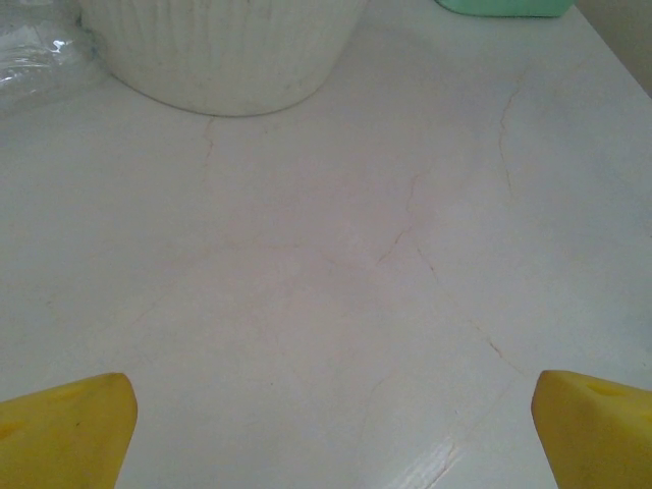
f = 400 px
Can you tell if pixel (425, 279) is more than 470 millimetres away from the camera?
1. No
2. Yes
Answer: 1
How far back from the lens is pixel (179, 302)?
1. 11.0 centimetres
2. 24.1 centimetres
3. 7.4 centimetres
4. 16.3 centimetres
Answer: 2
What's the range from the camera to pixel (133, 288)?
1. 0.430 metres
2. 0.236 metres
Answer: 2
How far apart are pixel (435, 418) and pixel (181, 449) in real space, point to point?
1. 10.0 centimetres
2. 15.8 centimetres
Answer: 2
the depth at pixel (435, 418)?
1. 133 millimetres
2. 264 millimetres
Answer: 2
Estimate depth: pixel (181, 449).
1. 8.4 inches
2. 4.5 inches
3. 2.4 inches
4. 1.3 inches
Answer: 1
